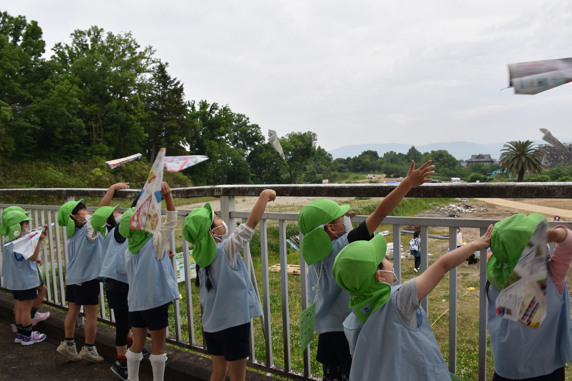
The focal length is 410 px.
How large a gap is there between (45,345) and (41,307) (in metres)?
0.70

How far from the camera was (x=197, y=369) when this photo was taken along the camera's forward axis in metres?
3.00

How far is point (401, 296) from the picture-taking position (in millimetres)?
1607

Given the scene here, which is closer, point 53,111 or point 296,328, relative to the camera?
point 296,328

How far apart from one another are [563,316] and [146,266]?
2389 mm

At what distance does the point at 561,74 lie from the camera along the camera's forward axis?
134 cm

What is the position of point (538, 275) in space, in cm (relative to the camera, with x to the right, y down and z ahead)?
(78, 27, 126)

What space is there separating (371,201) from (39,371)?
11.4 meters

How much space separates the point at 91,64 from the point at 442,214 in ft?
104

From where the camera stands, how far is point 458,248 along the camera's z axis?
164 centimetres

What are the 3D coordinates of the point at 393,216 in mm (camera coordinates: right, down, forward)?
(566, 138, 2131)

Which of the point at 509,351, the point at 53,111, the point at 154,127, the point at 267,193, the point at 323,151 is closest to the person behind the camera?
the point at 509,351

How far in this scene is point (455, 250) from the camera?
164 cm

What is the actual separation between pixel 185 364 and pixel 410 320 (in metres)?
2.08

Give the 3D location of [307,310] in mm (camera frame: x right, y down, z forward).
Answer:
(115, 637, 2152)

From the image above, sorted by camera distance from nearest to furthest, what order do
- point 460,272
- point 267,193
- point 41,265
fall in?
point 267,193 < point 41,265 < point 460,272

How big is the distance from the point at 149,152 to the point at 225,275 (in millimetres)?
44492

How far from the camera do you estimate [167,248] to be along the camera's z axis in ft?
10.2

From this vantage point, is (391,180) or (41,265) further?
(41,265)

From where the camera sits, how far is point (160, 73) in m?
44.9

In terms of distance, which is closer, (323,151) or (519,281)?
(519,281)

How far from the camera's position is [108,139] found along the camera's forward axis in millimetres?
35000

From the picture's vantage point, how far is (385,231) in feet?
9.49
